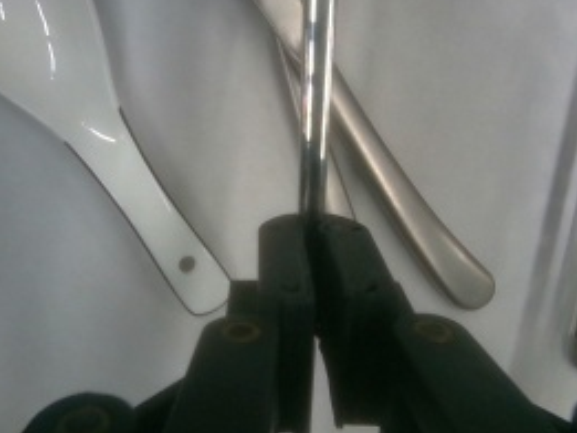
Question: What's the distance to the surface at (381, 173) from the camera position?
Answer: 16.6 cm

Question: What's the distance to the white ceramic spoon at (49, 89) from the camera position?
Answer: 13.2 cm

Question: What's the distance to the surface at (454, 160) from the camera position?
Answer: 17.9 cm

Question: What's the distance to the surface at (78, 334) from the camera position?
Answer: 15.2 cm

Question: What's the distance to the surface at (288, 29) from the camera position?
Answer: 15.0 cm

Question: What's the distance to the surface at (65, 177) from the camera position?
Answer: 14.7 cm

